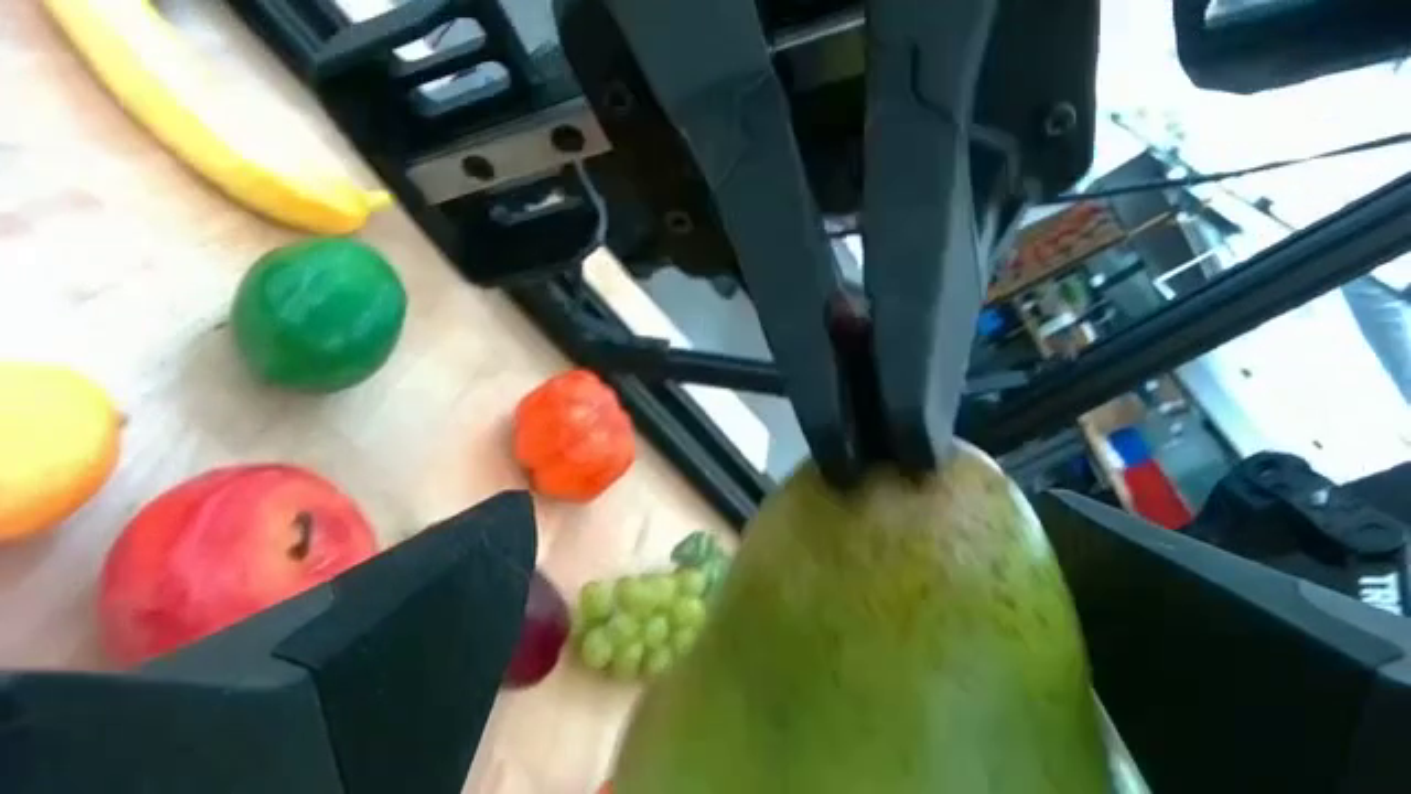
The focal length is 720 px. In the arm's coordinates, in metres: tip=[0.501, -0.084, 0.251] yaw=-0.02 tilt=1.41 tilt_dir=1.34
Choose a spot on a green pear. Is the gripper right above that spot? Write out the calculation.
Green pear: pixel (896, 607)
Spot straight below the gripper: below the image
Error right in the image ~ -0.008 m
Error up in the image ~ -0.030 m (as if seen from straight overhead; perspective puts the point's pixel above the landing spot)
Image right, in the arm's axes = (cos(yaw), sin(yaw)) = (cos(-0.02), sin(-0.02)) = (1.000, -0.020)
Image up, in the arm's axes = (-sin(yaw), cos(yaw)) = (0.020, 1.000)
Move = error right * image right + error up * image up = -0.008 * (1.000, -0.020) + (-0.030) * (0.020, 1.000) = (-0.009, -0.030) m
Target = tip + move = (0.501, -0.084) + (-0.009, -0.030) = (0.492, -0.114) m
Length of the move = sqrt((-0.009)**2 + (-0.030)**2) = 0.031 m
Lined up (within 0.02 m)? 0.031 >= 0.02, so no
